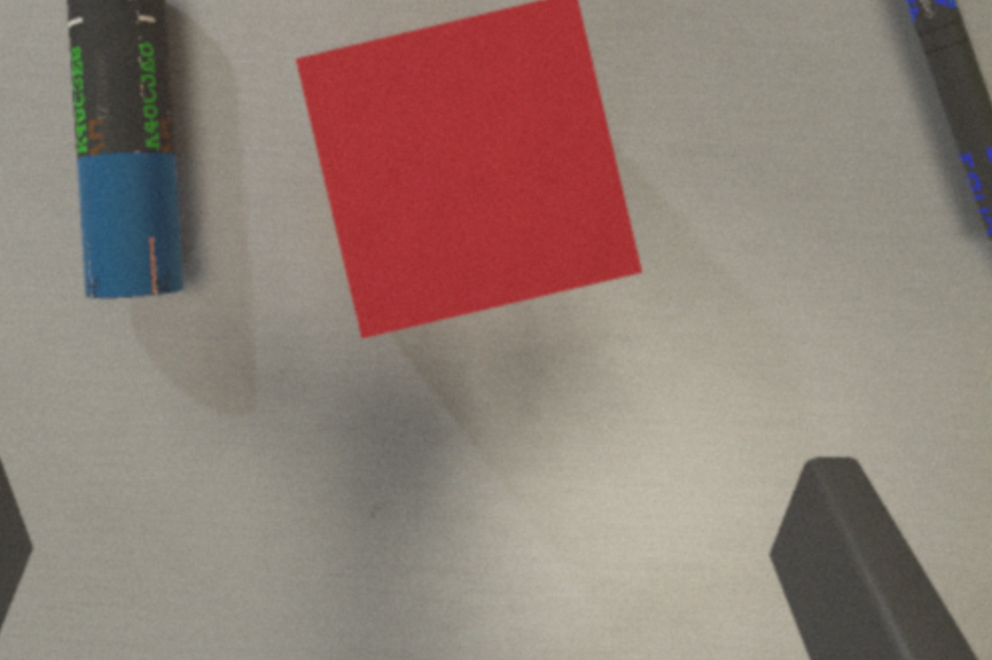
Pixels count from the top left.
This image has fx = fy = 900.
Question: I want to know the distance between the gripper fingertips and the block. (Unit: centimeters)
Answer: Roughly 6.6 centimetres.

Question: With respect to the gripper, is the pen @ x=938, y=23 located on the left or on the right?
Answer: Right.

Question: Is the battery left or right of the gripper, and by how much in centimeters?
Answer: 5.8 centimetres left.

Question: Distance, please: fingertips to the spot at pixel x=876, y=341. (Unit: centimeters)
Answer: Roughly 14.6 centimetres.

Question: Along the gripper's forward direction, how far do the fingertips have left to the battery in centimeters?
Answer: Roughly 9.4 centimetres.

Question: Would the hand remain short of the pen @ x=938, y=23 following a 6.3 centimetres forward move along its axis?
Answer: Yes.

